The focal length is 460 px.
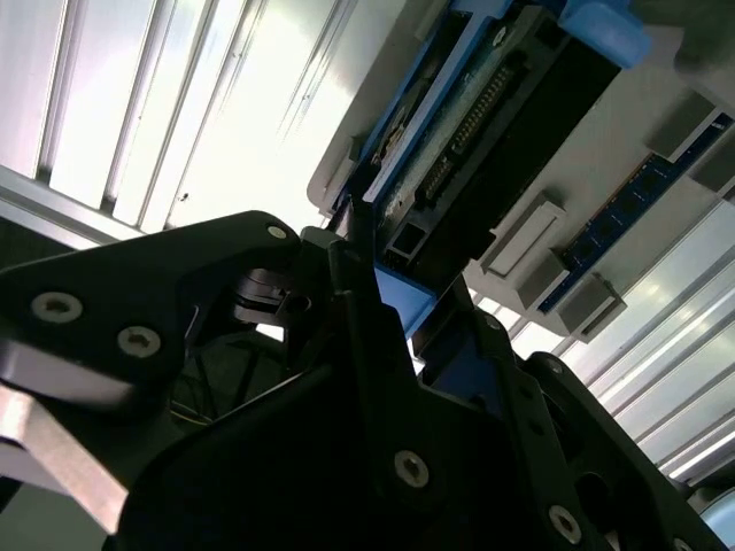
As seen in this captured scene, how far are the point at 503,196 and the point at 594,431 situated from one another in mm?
58

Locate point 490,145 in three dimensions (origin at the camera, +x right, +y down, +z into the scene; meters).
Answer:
(0.030, -0.030, 0.108)

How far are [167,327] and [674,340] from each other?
0.361 m

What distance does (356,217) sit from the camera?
0.136 meters

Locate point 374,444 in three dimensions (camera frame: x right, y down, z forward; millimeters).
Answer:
(1, 24, 64)

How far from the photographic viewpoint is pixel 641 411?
36.1cm

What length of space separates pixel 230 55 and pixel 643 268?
27.8cm

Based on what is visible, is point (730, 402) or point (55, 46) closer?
point (55, 46)

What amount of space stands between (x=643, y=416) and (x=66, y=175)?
1.488 feet

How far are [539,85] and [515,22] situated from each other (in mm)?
20

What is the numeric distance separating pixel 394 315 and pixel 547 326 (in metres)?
0.250

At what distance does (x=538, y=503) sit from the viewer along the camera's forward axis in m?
0.068

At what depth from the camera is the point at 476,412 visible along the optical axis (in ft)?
0.294

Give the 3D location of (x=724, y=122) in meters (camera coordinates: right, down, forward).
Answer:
(0.173, -0.073, 0.217)

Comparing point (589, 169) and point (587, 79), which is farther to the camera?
point (589, 169)

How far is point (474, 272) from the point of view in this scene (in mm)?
289

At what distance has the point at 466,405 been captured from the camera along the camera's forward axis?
0.297 feet

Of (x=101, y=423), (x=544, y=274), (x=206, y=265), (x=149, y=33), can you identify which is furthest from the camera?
(x=544, y=274)

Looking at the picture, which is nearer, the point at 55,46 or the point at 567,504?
the point at 567,504

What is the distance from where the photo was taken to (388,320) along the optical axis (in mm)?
92

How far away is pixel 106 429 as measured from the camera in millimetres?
62

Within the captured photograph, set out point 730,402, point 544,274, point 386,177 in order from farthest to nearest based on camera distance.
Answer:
point 730,402 → point 544,274 → point 386,177

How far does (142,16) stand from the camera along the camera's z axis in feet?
0.765
